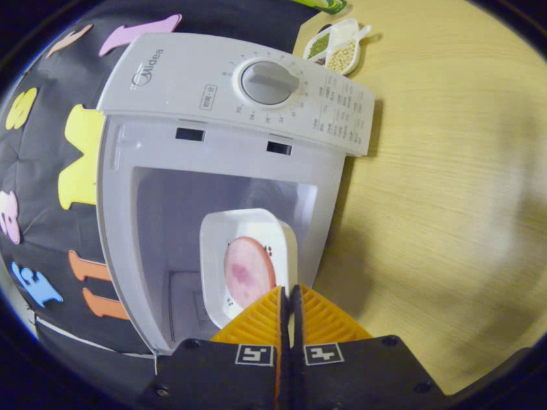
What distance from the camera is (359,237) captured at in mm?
205

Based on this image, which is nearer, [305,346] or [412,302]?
[305,346]

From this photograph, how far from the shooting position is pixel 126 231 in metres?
0.137

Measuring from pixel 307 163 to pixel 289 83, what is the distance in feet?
0.285

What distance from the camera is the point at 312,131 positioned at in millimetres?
148

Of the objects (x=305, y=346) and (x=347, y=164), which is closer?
(x=305, y=346)

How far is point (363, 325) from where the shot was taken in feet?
0.587

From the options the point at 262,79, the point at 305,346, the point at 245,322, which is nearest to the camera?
the point at 305,346

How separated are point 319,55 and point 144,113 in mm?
311

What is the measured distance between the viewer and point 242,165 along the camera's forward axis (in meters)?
0.164

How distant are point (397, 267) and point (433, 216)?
0.206 feet

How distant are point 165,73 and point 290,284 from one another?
7.28 inches

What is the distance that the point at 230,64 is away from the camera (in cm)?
10.9

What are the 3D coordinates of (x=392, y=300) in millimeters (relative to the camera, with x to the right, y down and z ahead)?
(111, 104, 154)

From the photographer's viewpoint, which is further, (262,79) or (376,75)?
(376,75)

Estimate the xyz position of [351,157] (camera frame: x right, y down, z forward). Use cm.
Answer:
(8.9, -6.2, 22.1)

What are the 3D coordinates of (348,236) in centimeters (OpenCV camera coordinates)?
(8.3, 4.0, 22.1)

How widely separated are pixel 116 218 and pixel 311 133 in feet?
0.565

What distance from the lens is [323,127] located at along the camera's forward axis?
150 millimetres

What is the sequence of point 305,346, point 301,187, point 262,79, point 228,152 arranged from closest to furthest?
point 305,346 < point 262,79 < point 228,152 < point 301,187

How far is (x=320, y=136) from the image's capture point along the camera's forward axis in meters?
0.152

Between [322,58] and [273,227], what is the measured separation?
1.021ft

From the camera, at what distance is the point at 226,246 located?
22.8 centimetres
